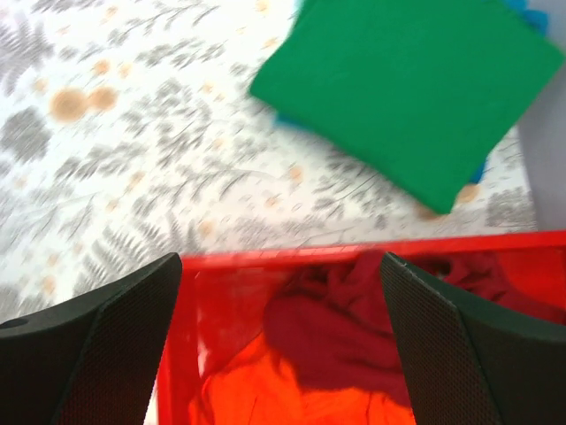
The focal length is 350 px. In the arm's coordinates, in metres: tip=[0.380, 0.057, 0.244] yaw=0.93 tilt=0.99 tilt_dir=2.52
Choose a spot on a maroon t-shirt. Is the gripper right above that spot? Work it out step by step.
Maroon t-shirt: at (354, 328)
Going straight down, the gripper lands at: (286, 259)
Gap right in the picture ≈ 0.060 m
Gap up in the picture ≈ -0.062 m
Picture right, in the arm's axes = (cos(yaw), sin(yaw)) = (cos(0.93), sin(0.93)) = (0.598, 0.802)
Picture up, in the arm's axes = (-sin(yaw), cos(yaw)) = (-0.802, 0.598)
Move = gap right × picture right + gap up × picture up = 0.060 × (0.598, 0.802) + (-0.062) × (-0.802, 0.598) = (0.086, 0.011) m
Goal = tip + move = (0.380, 0.057) + (0.086, 0.011) = (0.466, 0.068) m
Distance to move = √(0.086² + 0.011²) = 0.087 m
Lined up (within 0.02 m)? 0.087 ≥ 0.02, so no
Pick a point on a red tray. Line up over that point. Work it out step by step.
Red tray: at (354, 255)
Going straight down, the gripper lands at: (286, 259)
Gap right in the picture ≈ 0.058 m
Gap up in the picture ≈ 0.003 m
Picture right, in the arm's axes = (cos(yaw), sin(yaw)) = (cos(0.93), sin(0.93)) = (0.598, 0.802)
Picture up, in the arm's axes = (-sin(yaw), cos(yaw)) = (-0.802, 0.598)
Move = gap right × picture right + gap up × picture up = 0.058 × (0.598, 0.802) + 0.003 × (-0.802, 0.598) = (0.032, 0.048) m
Goal = tip + move = (0.380, 0.057) + (0.032, 0.048) = (0.412, 0.105) m
Distance to move = √(0.032² + 0.048²) = 0.058 m
Already lined up (within 0.02 m)? 0.058 ≥ 0.02, so no
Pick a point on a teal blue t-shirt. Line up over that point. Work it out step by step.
Teal blue t-shirt: at (531, 18)
Going straight down, the gripper lands at: (286, 259)
Gap right in the picture ≈ 0.249 m
Gap up in the picture ≈ 0.246 m
Picture right, in the arm's axes = (cos(yaw), sin(yaw)) = (cos(0.93), sin(0.93)) = (0.598, 0.802)
Picture up, in the arm's axes = (-sin(yaw), cos(yaw)) = (-0.802, 0.598)
Move = gap right × picture right + gap up × picture up = 0.249 × (0.598, 0.802) + 0.246 × (-0.802, 0.598) = (-0.048, 0.347) m
Goal = tip + move = (0.380, 0.057) + (-0.048, 0.347) = (0.332, 0.404) m
Distance to move = √((-0.048)² + 0.347²) = 0.350 m
Already lined up (within 0.02 m)? 0.350 ≥ 0.02, so no
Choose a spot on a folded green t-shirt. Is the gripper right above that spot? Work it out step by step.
Folded green t-shirt: at (416, 88)
Going straight down, the gripper lands at: (286, 259)
Gap right in the picture ≈ 0.126 m
Gap up in the picture ≈ 0.165 m
Picture right, in the arm's axes = (cos(yaw), sin(yaw)) = (cos(0.93), sin(0.93)) = (0.598, 0.802)
Picture up, in the arm's axes = (-sin(yaw), cos(yaw)) = (-0.802, 0.598)
Move = gap right × picture right + gap up × picture up = 0.126 × (0.598, 0.802) + 0.165 × (-0.802, 0.598) = (-0.057, 0.200) m
Goal = tip + move = (0.380, 0.057) + (-0.057, 0.200) = (0.323, 0.257) m
Distance to move = √((-0.057)² + 0.200²) = 0.208 m
Lined up (within 0.02 m)? 0.208 ≥ 0.02, so no
